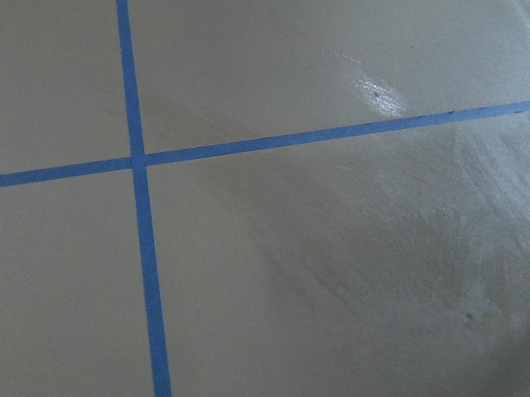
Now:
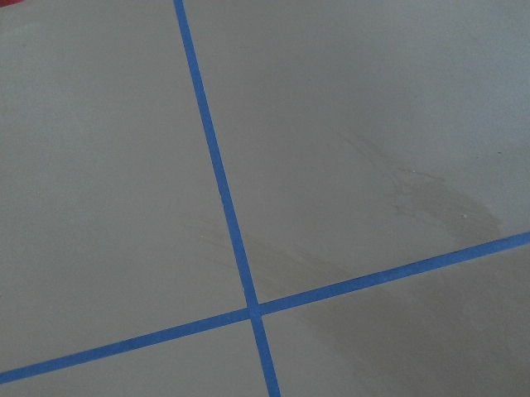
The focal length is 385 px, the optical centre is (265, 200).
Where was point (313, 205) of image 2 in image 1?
[223, 68]
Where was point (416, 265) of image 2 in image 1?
[328, 131]
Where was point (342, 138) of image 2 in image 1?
[261, 16]
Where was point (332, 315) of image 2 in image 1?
[230, 172]
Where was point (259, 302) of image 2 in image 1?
[146, 152]
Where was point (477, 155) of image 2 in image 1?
[393, 46]
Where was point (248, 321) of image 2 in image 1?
[129, 170]
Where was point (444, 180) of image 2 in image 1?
[360, 62]
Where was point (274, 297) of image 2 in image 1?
[165, 148]
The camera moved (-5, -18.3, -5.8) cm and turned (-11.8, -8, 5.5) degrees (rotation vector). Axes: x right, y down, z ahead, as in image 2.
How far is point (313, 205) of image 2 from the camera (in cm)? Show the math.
In image 1: (223, 68)
Lens distortion: small
With the camera's turn undone = (223, 68) rotated by (11.8, 8, -5.5) degrees = (258, -25)
Parallax in y = -25 - 205 = -230 px
Pixels from centre = -25 - 200 = -225 px
Depth = (focal length × move down - pixels from centre × move ahead) / parallax = (385 × (-18.3) - (-225) × (-5.8)) / (-230) = (-7045.5 - 1305) / (-230) = -8350.5 / (-230) = 36.3 cm
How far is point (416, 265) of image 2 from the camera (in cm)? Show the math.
In image 1: (328, 131)
Lens distortion: small
With the camera's turn undone = (328, 131) rotated by (11.8, 8, -5.5) degrees = (379, 32)
Parallax in y = 32 - 265 = -233 px
Pixels from centre = 32 - 200 = -168 px
Depth = (focal length × move down - pixels from centre × move ahead) / parallax = (385 × (-18.3) - (-168) × (-5.8)) / (-233) = (-7045.5 - 974.4) / (-233) = -8019.9 / (-233) = 34.4 cm
